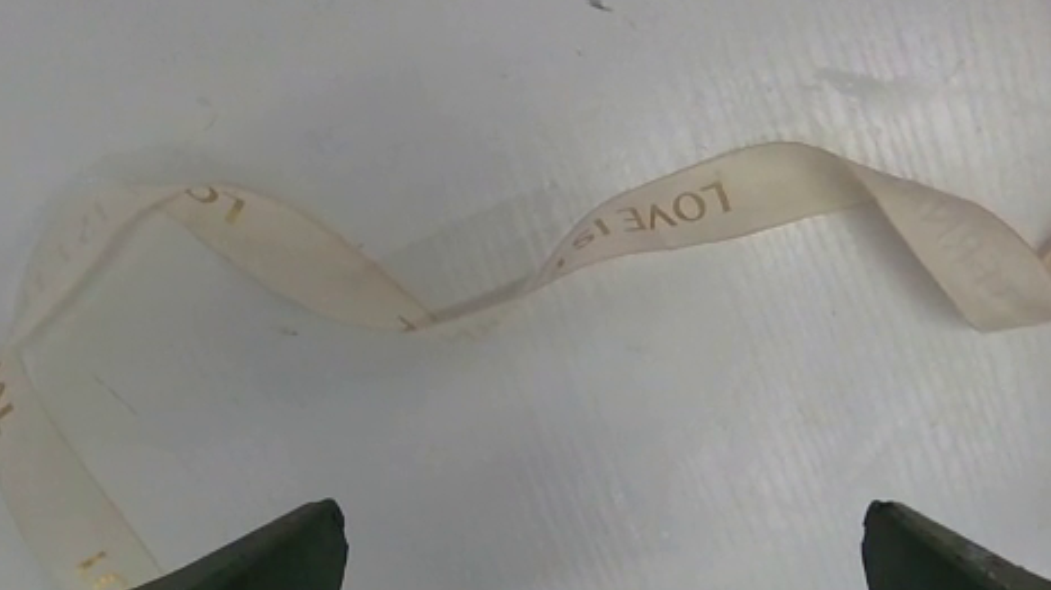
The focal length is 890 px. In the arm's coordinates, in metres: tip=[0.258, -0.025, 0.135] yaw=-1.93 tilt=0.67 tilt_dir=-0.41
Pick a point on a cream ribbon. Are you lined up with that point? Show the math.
Cream ribbon: at (1002, 284)
Going straight down, the gripper lands at: (591, 391)
Gap right in the image: about 0.116 m
Gap up in the image: about 0.034 m
Image right, in the arm's axes = (cos(yaw), sin(yaw)) = (cos(-1.93), sin(-1.93)) = (-0.352, -0.936)
Image up, in the arm's axes = (-sin(yaw), cos(yaw)) = (0.936, -0.352)
Move = gap right * image right + gap up * image up = 0.116 * (-0.352, -0.936) + 0.034 * (0.936, -0.352) = (-0.009, -0.121) m
Goal = tip + move = (0.258, -0.025) + (-0.009, -0.121) = (0.249, -0.146) m
Length of the move = sqrt((-0.009)^2 + (-0.121)^2) = 0.121 m
Lined up (within 0.02 m)? 0.121 >= 0.02, so no
